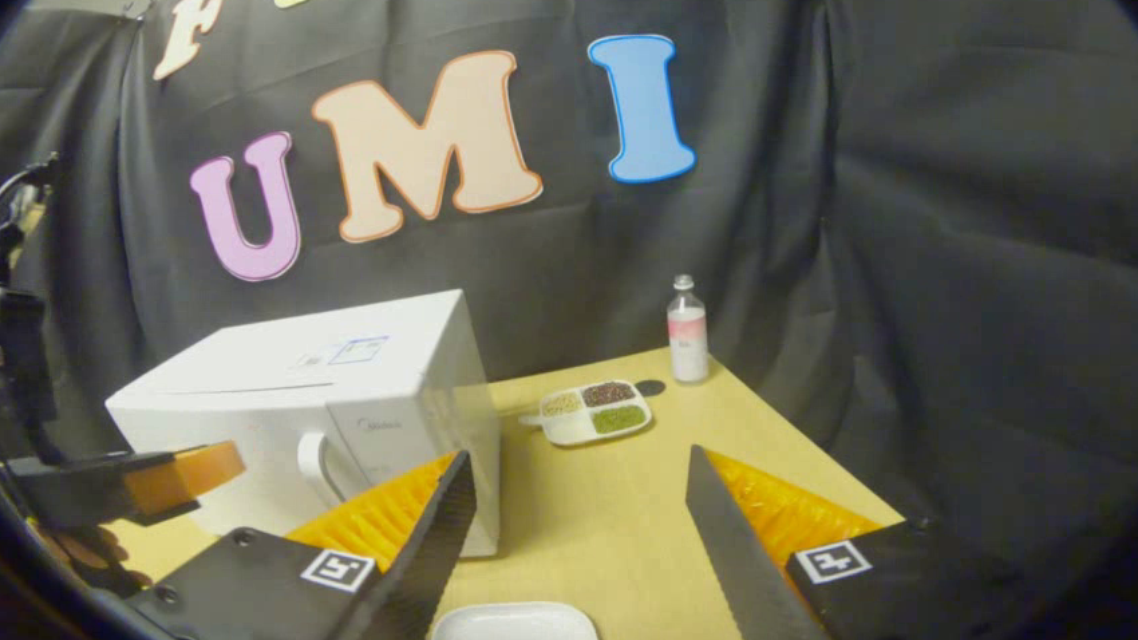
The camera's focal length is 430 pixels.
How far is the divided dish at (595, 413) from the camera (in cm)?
63.5
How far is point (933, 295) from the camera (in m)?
0.53
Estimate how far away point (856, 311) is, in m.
0.73
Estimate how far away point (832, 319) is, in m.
0.77
